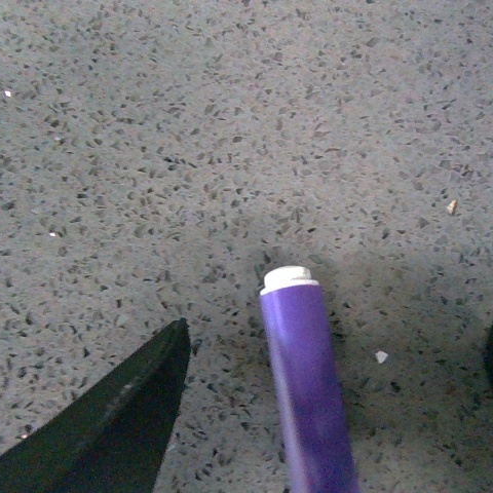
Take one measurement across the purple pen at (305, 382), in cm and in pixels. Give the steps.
Real size: about 1.4 cm
Opposite edges: (277, 387), (336, 377)
Size in pixels = sqrt((336 - 277)^2 + (387 - 377)^2) = 60 px
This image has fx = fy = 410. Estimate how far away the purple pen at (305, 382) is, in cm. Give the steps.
Distance = focal length * real size / size in pixels = 410 * 1.4 / 60 = 9.6 cm
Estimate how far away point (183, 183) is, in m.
0.121
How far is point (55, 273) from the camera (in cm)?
11.6
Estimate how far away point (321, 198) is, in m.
0.117
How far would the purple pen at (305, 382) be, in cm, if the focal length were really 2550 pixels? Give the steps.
Distance = focal length * real size / size in pixels = 2550 * 1.4 / 60 = 59.5 cm
